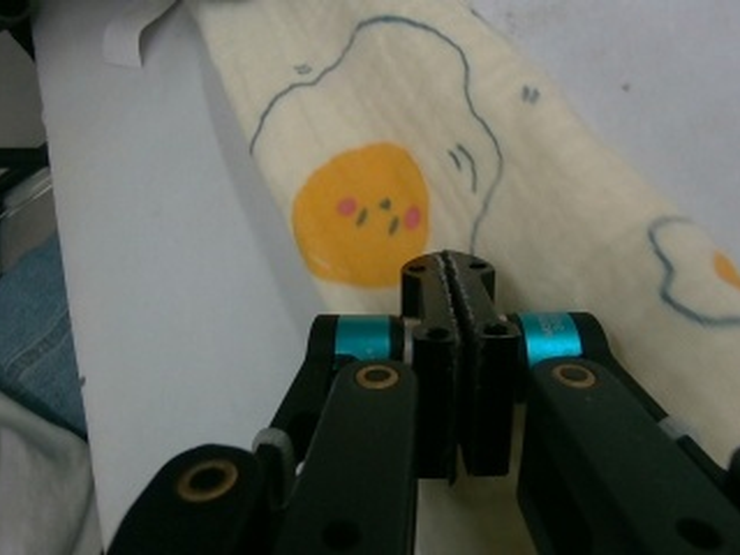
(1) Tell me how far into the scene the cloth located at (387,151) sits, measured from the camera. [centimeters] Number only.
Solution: 14.3
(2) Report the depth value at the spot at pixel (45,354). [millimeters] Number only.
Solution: 304
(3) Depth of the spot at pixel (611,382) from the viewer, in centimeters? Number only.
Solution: 6.7
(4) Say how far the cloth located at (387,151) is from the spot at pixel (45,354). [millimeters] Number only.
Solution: 267
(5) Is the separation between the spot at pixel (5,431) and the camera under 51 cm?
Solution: Yes
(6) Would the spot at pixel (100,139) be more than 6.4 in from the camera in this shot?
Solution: Yes
